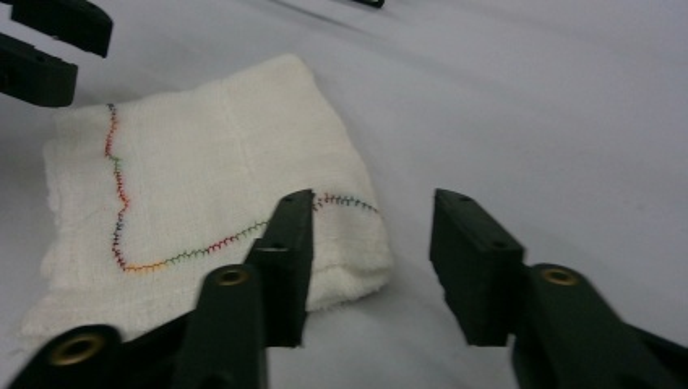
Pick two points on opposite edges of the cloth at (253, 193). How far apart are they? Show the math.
True size ≈ 15.2 cm
Opposite edges: (53, 245), (364, 166)
Size in pixels = √((364 − 53)² + (245 − 166)²) = 321 px
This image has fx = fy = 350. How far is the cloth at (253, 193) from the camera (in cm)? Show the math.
Distance = focal length × true size / size in pixels = 350 × 15.2 / 321 = 16.6 cm
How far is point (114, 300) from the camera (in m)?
0.14
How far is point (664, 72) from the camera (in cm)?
17.3
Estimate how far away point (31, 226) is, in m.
0.18
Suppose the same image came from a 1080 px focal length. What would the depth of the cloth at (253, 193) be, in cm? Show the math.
Distance = focal length × true size / size in pixels = 1080 × 15.2 / 321 = 51.1 cm
